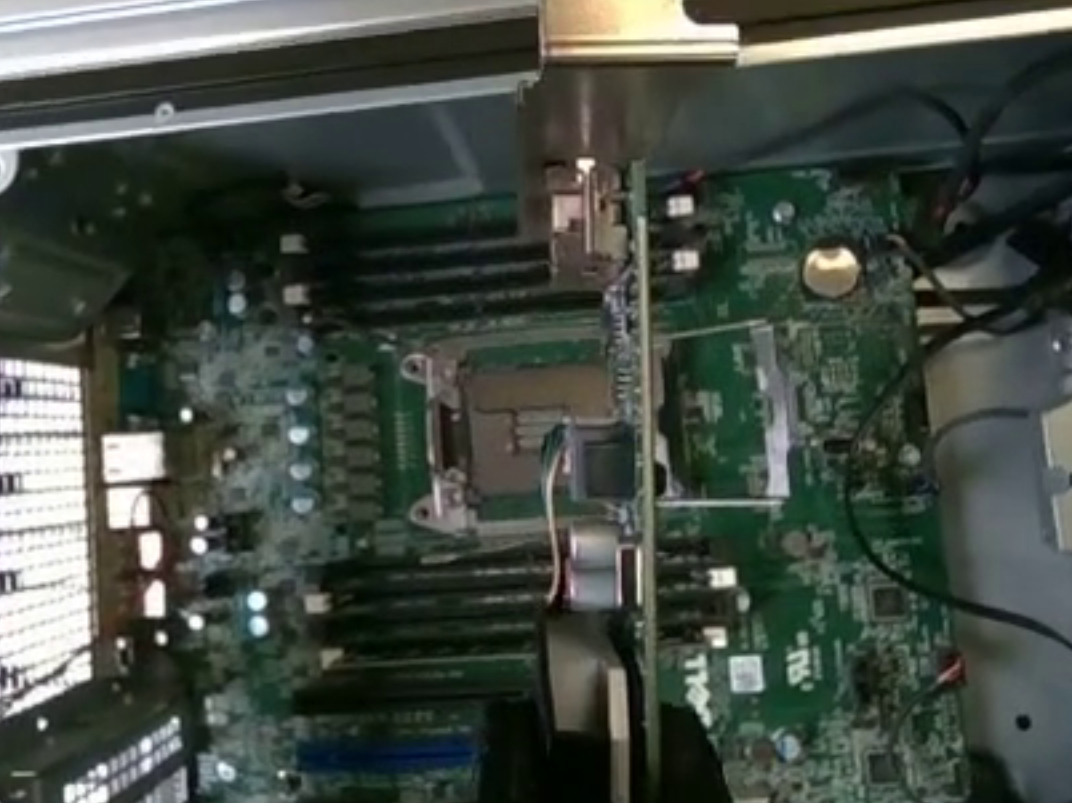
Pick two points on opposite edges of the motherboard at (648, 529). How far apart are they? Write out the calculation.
Physical size ≈ 28.6 cm
Opposite edges: (175, 565), (933, 508)
Size in pixels = √((933 − 175)² + (565 − 508)²) = 760 px
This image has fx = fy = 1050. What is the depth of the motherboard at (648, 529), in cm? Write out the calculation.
Distance from the camera = focal length × physical size / size in pixels = 1050 × 28.6 / 760 = 39.5 cm
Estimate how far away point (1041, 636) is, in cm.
38.3
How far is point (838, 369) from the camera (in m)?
0.388
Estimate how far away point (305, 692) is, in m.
0.398
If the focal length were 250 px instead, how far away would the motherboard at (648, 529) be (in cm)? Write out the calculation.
Distance from the camera = focal length × physical size / size in pixels = 250 × 28.6 / 760 = 9.4 cm
